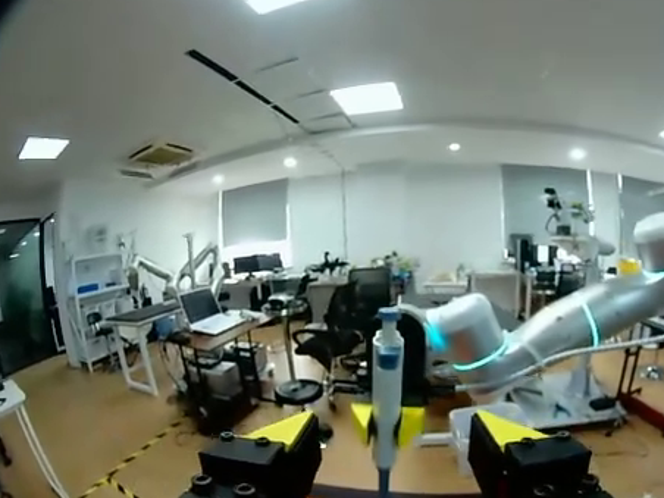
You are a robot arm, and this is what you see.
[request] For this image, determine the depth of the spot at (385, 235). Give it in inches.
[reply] The spot at (385, 235) lies at roughly 195.2in from the camera.
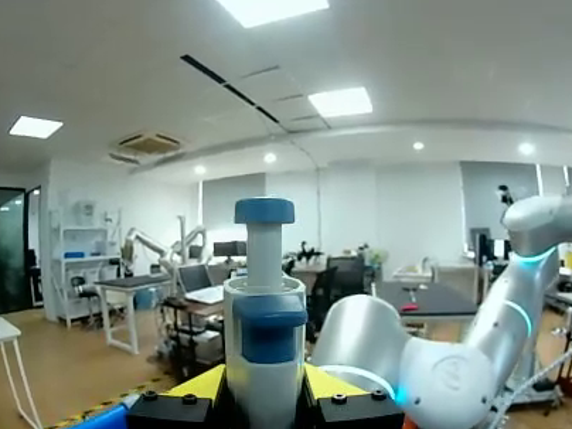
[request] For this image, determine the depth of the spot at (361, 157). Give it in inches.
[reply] The spot at (361, 157) lies at roughly 195.4in from the camera.
